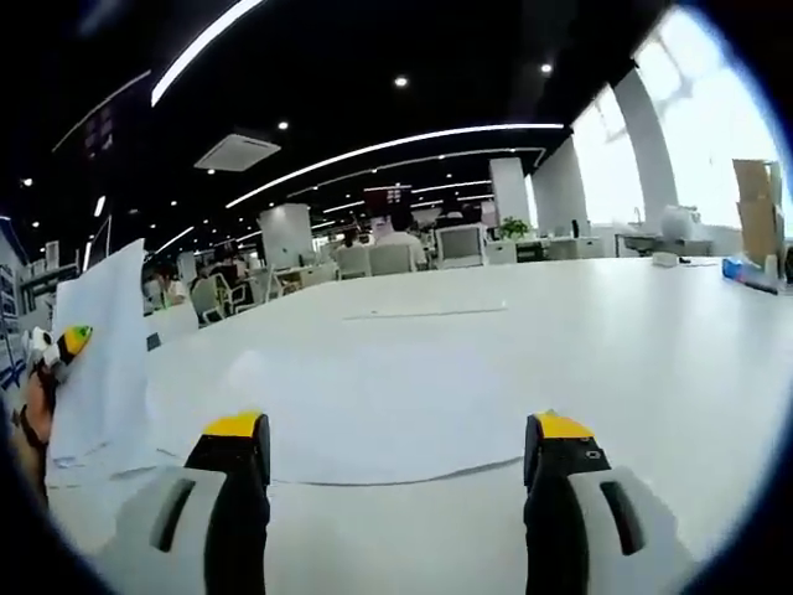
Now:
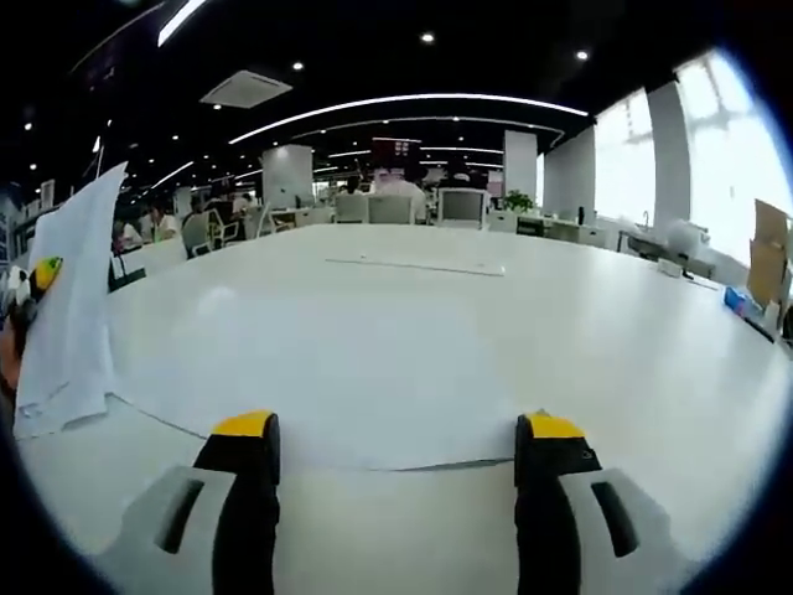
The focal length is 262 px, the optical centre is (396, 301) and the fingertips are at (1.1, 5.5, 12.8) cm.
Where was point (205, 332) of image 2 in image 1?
[233, 393]
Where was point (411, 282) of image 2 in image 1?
[421, 328]
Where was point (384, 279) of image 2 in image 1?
[395, 329]
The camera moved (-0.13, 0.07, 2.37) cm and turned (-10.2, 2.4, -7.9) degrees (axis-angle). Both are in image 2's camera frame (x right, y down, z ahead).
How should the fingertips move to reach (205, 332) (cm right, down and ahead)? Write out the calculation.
Same point in image 1: (233, 393)
Lens distortion: too large to triangulate
Estimated depth ≈ 20.1 cm
Right of the camera ≈ -18.4 cm
Down from the camera ≈ 3.0 cm
From the fingertips = (right, down, depth) - fingertips = (-18.4, 3.0, 20.1) - (1.1, 5.5, 12.8) = (-19.5, -2.5, 7.3) cm
Between the fingers? no
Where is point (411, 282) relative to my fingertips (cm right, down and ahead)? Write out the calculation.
Same point in image 1: (421, 328)
Lens distortion: small
Corrected for the turn = (421, 328) rotated by (10.2, -2.4, 7.9) degrees = (409, 284)
Disparity in x = 409 - 411 = -2 px, too small to triangulate
Estimated depth ≈ 33.4 cm
Right of the camera = (x - centre x) × depth / focal length = (411 - 396) × 33.4 / 262 = 1.9 cm
Down from the camera = (y - centre y) × depth / focal length = (282 - 301) × 33.4 / 262 = -2.4 cm
From the fingertips = (right, down, depth) - fingertips = (1.9, -2.4, 33.4) - (1.1, 5.5, 12.8) = (0.8, -7.9, 20.6) cm
Between the fingers? no
